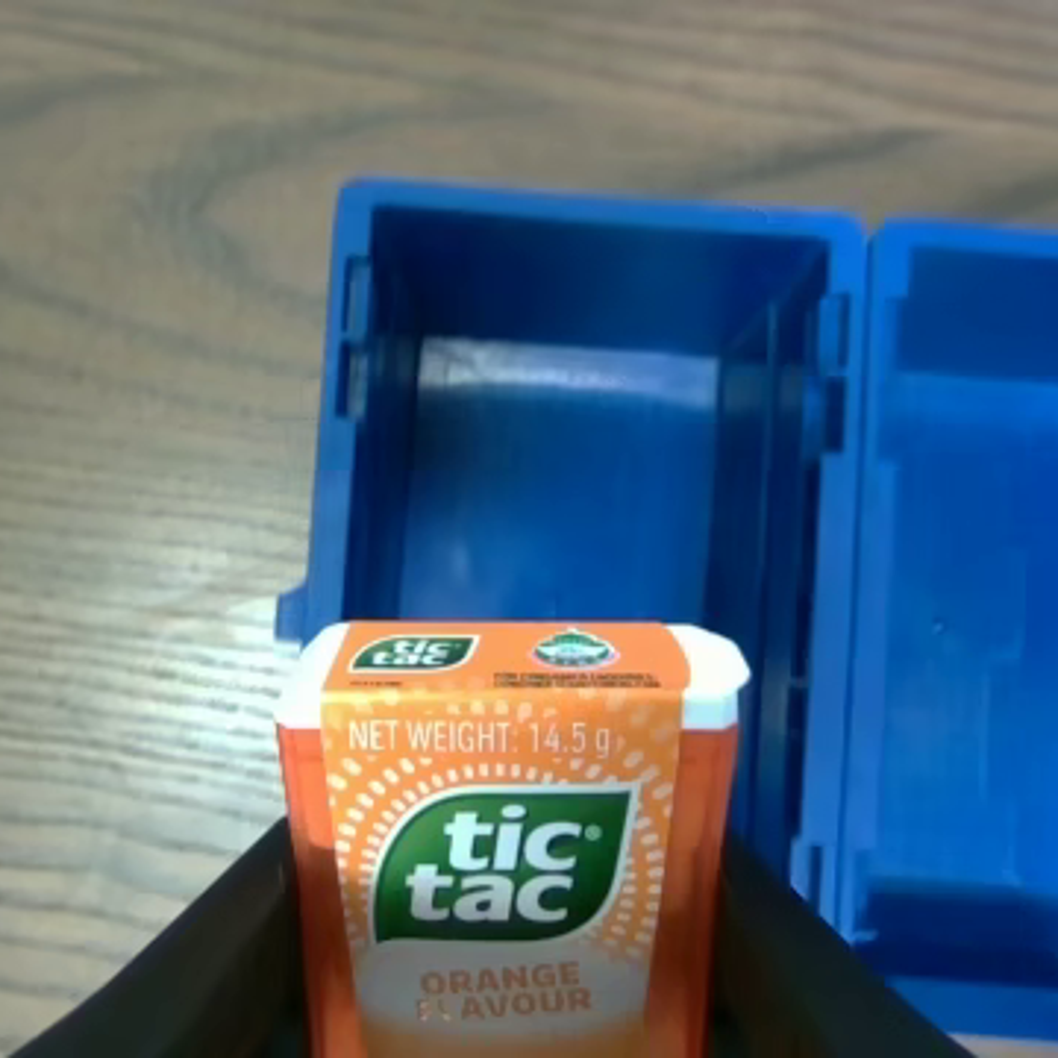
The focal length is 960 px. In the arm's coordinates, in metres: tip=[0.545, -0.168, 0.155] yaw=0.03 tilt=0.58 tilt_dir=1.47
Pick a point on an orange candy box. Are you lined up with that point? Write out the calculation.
Orange candy box: at (515, 841)
Where the gripper would land: (490, 884)
Gap right in the picture ≈ 0.001 m
Gap up in the picture ≈ 0.009 m
Picture right, in the arm's axes = (cos(yaw), sin(yaw)) = (cos(0.03), sin(0.03)) = (1.000, 0.030)
Picture up, in the arm's axes = (-sin(yaw), cos(yaw)) = (-0.030, 1.000)
Move = gap right * picture right + gap up * picture up = 0.001 * (1.000, 0.030) + 0.009 * (-0.030, 1.000) = (0.001, 0.009) m
New position = tip + move = (0.545, -0.168) + (0.001, 0.009) = (0.546, -0.159) m
Distance to move = sqrt(0.001^2 + 0.009^2) = 0.009 m
Lined up (within 0.02 m)? 0.009 < 0.02, so yes
